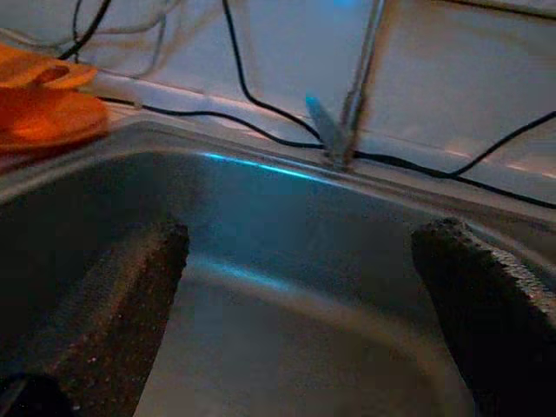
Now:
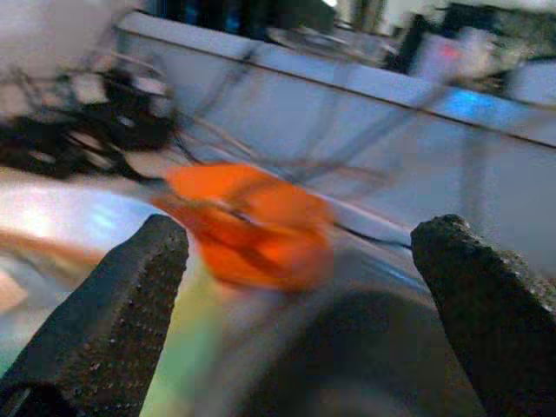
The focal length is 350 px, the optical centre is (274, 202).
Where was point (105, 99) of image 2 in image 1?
out of view
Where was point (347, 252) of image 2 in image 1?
[140, 124]
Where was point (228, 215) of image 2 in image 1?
out of view
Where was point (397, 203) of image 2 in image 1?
[187, 64]
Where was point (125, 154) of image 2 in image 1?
out of view
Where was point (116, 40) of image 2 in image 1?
out of view
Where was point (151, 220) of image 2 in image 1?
on the gripper
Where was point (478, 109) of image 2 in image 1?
out of view
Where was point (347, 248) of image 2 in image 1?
[142, 121]
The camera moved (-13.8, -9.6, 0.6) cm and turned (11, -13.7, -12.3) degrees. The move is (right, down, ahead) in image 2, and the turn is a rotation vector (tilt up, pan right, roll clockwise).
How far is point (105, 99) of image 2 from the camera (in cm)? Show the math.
Match in image 1: out of view, so can't triangulate
Depth by eye ≈ 59.1 cm
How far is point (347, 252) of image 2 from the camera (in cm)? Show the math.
Match in image 1: (140, 124)
Lens distortion: small
Corrected for the turn = (140, 124) rotated by (-11, 13.7, 12.3) degrees = (242, 179)
Parallax in x = 242 − 347 = -105 px
Pixels from centre = 242 − 274 = -32 px
Depth = (focal length × move right − pixels from centre × move ahead) ÷ parallax = (350 × (-13.8) − (-32) × 0.6) ÷ (-105) = (-4830 − (-19.2)) ÷ (-105) = -4810.8 ÷ (-105) = 45.8 cm
